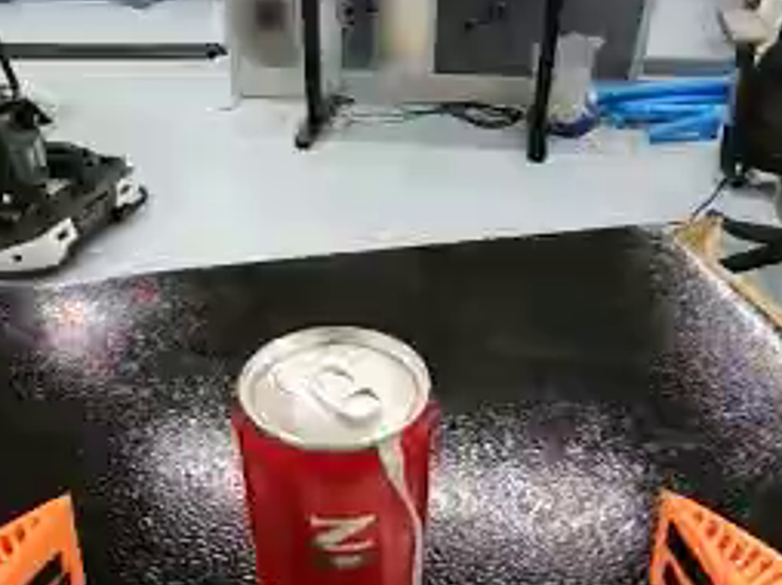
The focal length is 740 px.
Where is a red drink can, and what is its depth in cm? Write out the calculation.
Pixel: (324, 543)
Edges: (244, 498), (429, 498)
Size in pixels = 429 − 244 = 185 px
Actual size ≈ 5.3 cm
Depth = focal length × actual size / size in pixels = 740 × 5.3 / 185 = 21.2 cm
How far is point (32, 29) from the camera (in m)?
4.230
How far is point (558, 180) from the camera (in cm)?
252.2
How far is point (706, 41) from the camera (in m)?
2.886
